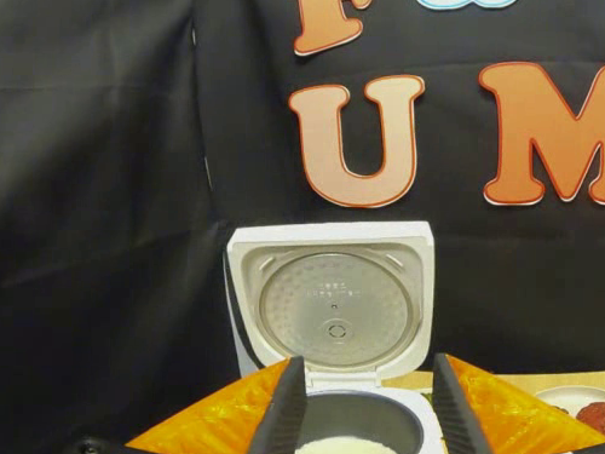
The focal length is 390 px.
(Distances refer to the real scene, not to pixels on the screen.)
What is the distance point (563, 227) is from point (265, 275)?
55.7 cm

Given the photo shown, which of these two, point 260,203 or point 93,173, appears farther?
point 260,203

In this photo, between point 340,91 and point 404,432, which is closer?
point 404,432

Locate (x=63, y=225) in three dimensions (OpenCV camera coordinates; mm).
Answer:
(-479, 5, 665)

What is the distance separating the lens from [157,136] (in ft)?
2.977

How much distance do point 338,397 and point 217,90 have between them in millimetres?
945

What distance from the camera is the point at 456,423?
3.90 inches

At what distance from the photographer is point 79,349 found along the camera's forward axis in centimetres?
67.9

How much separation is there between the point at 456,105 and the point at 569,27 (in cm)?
31.3

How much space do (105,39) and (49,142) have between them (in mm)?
339

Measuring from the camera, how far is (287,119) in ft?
3.122

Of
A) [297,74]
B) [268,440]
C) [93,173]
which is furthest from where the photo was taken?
[297,74]

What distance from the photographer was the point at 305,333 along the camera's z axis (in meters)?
0.497

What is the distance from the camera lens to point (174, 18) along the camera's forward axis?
953mm

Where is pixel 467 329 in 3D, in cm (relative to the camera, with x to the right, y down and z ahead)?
(35.0, 26.1, 75.8)

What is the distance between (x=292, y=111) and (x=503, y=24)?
56.1 cm

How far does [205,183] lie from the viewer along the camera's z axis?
1.077 m

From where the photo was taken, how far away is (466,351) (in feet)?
2.524

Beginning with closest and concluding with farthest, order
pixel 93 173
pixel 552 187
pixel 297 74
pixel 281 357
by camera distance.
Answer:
pixel 281 357, pixel 552 187, pixel 93 173, pixel 297 74

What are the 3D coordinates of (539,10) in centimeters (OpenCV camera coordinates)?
(45.8, -49.6, 55.1)

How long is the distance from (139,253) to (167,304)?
6.79 inches

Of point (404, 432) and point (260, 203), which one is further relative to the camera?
point (260, 203)

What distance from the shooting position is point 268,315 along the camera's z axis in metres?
0.496
